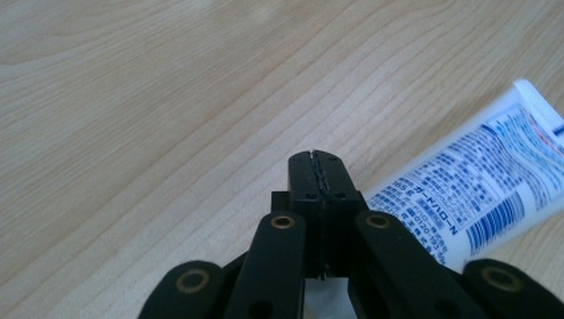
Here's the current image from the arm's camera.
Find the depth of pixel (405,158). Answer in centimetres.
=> Its depth is about 14.2 cm.
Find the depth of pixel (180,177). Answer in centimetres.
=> Its depth is about 13.6 cm.
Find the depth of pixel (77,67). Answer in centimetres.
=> Its depth is about 15.5 cm.
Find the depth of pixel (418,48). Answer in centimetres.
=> Its depth is about 16.4 cm.
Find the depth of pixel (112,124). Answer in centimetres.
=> Its depth is about 14.5 cm.
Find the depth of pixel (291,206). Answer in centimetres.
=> Its depth is about 7.9 cm.
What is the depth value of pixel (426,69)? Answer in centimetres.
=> It's 16.0 cm away.
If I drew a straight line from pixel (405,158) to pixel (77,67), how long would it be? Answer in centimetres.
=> 17.9 cm
